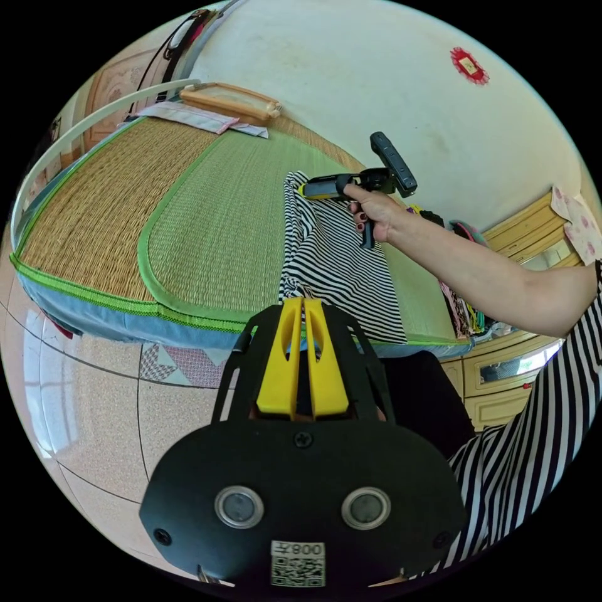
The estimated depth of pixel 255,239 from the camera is 33.7 centimetres.
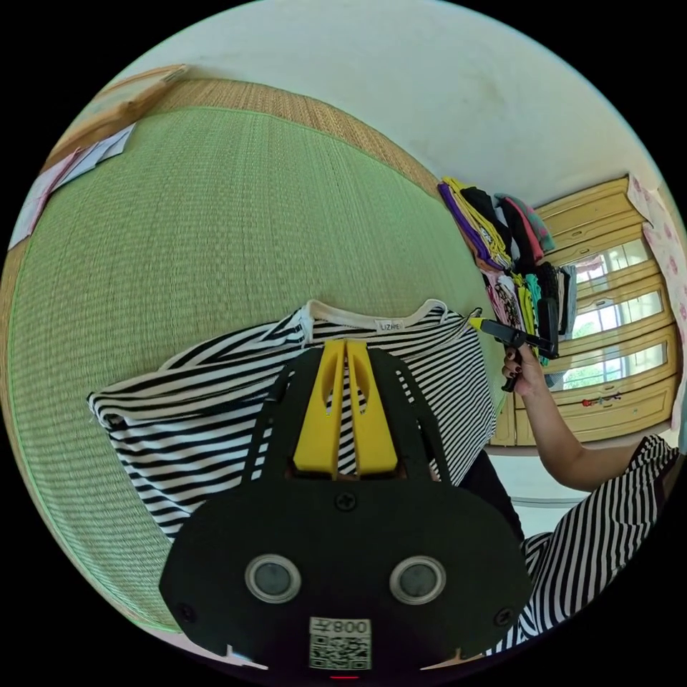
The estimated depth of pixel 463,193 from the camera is 76.5 centimetres.
